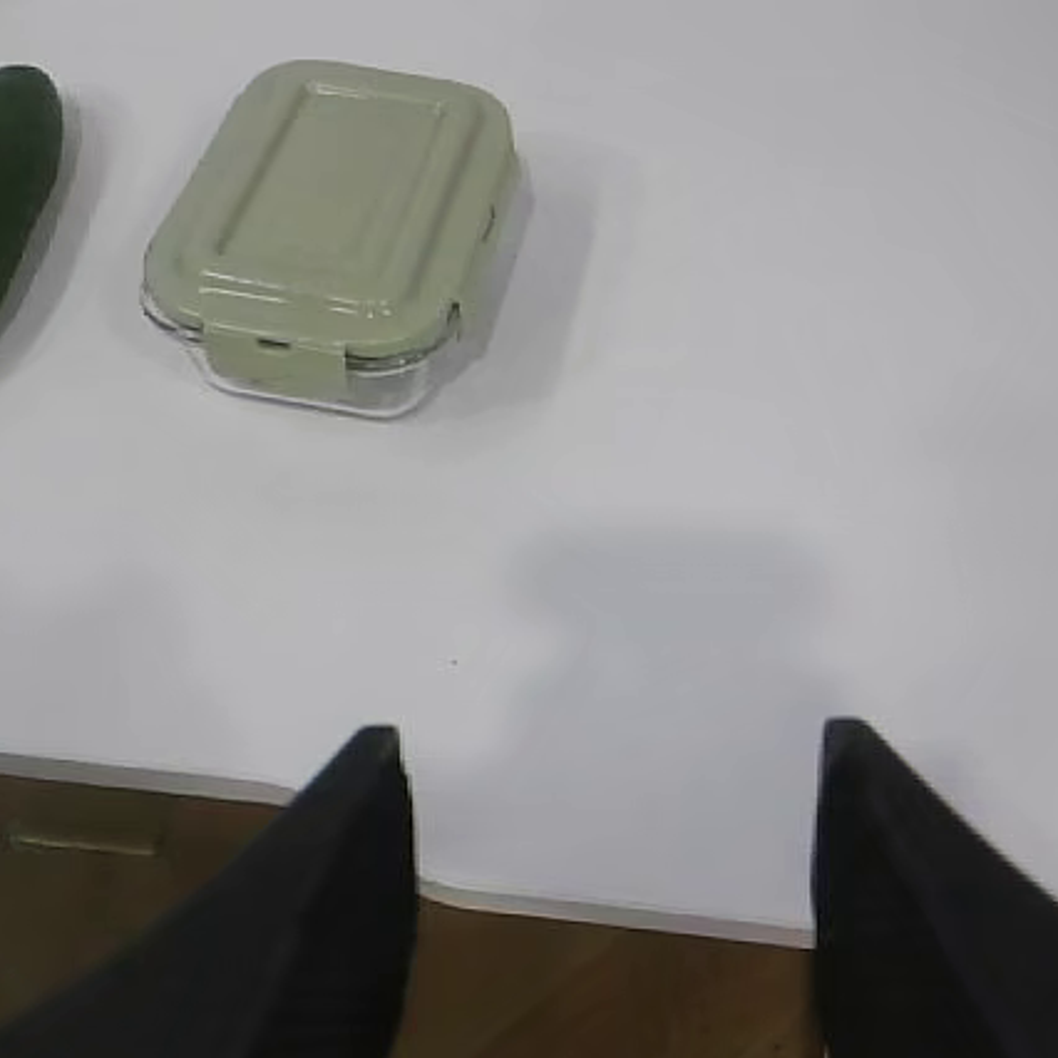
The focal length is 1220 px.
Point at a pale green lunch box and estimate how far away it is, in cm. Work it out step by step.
Position in the image: (326, 249)
Endpoints: (173, 207), (498, 265)
Size in pixels = √((498 - 173)² + (265 - 207)²) = 330 px
True size ≈ 11.0 cm
Depth = focal length · true size / size in pixels = 1220 · 11.0 / 330 = 40.7 cm
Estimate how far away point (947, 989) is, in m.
0.079
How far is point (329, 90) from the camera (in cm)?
45.2
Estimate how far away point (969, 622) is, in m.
0.412
